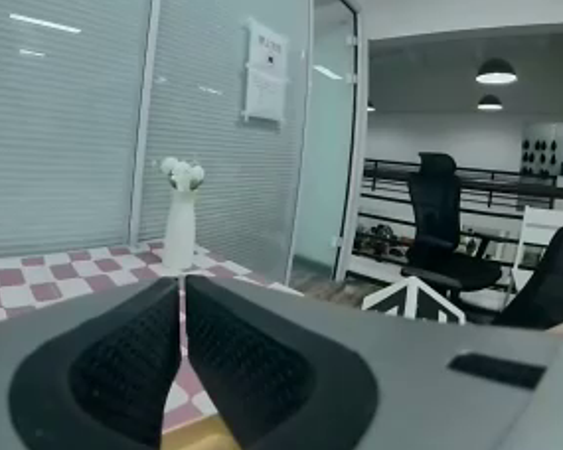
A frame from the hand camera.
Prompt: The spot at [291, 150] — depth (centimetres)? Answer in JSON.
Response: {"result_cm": 166.5}

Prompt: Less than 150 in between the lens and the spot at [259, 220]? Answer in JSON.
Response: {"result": true}

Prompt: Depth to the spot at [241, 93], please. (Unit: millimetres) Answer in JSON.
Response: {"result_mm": 1224}

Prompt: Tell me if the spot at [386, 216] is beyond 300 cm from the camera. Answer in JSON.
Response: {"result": true}

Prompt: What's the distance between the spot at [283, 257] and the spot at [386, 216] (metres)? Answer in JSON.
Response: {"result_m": 2.173}

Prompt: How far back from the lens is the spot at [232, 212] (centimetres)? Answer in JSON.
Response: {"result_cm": 137.2}

